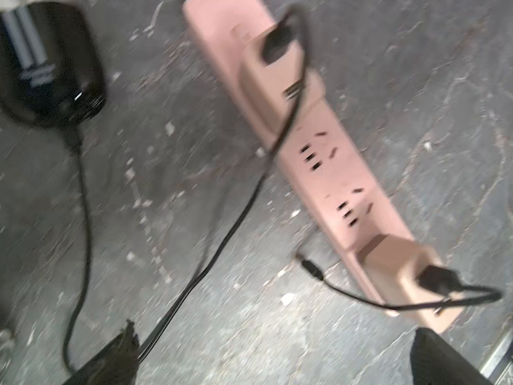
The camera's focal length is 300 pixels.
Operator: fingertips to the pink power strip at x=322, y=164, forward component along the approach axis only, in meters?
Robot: 0.110m.
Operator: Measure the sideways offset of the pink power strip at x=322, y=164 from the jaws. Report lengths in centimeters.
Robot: 3.0cm right.
